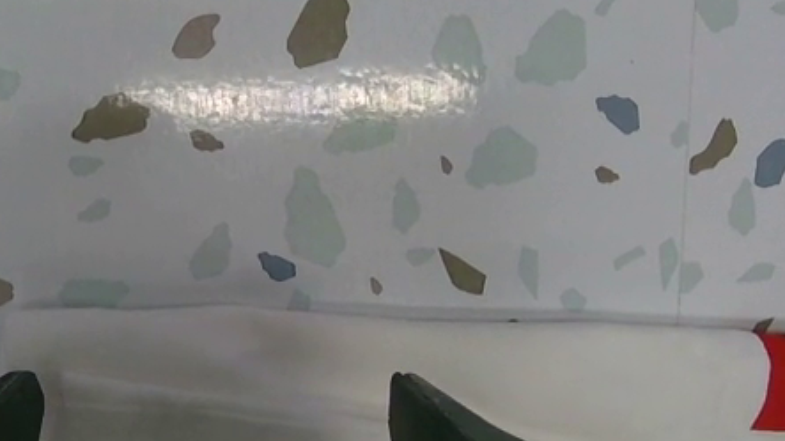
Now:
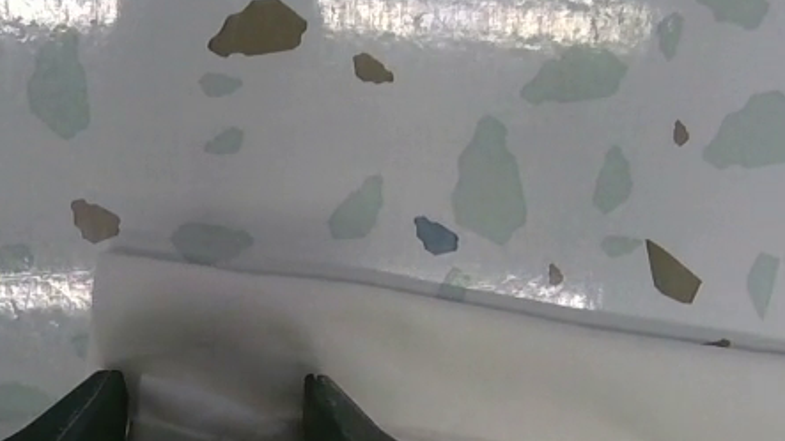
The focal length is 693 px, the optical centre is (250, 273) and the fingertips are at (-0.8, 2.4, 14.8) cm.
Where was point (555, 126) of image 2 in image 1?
[353, 169]
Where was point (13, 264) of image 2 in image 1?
out of view
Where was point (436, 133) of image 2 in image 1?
[264, 185]
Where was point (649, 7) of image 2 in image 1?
[404, 75]
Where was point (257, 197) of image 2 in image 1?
[128, 252]
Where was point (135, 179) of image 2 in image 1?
[23, 250]
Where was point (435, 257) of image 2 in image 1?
[279, 284]
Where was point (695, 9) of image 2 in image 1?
[436, 73]
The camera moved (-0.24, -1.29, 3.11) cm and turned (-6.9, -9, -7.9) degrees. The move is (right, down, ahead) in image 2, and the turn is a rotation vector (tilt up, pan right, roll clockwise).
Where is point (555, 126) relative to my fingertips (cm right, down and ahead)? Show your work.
Same point in image 1: (353, 169)
Lens distortion: small
Without the rotation = (353, 169) rotated by (6.9, 9, 7.9) degrees = (492, 100)
Shift in x = 492 − 555 = -63 px
Pixels from centre = 492 − 250 = 242 px
Depth = (focal length × move right − pixels from centre × move ahead) ÷ shift = (693 × (-0.24) − 242 × 3.11) ÷ (-63) = (-166.32 − 752.62) ÷ (-63) = -918.94 ÷ (-63) = 14.6 cm
Right of the camera = (x − centre x) × depth ÷ focal length = (555 − 250) × 14.6 ÷ 693 = 6.4 cm
Down from the camera = (y − centre y) × depth ÷ focal length = (126 − 273) × 14.6 ÷ 693 = -3.1 cm
Offset = (right, down, depth) − fingertips = (6.4, -3.1, 14.6) − (-0.8, 2.4, 14.8) = (7.2, -5.5, -0.2) cm
Would the fingertips close on that exact spot? no
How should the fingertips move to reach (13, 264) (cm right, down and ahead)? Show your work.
Same point in image 1: out of view, so can't triangulate
Estimated depth ≈ 15.1 cm
Right of the camera = (x − centre x) × depth ÷ focal length = (13 − 250) × 15.1 ÷ 693 = -5.2 cm
Down from the camera = (y − centre y) × depth ÷ focal length = (264 − 273) × 15.1 ÷ 693 = -0.2 cm
Offset = (right, down, depth) − fingertips = (-5.2, -0.2, 15.1) − (-0.8, 2.4, 14.8) = (-4.4, -2.6, 0.3) cm
Would the fingertips close on that exact spot? no
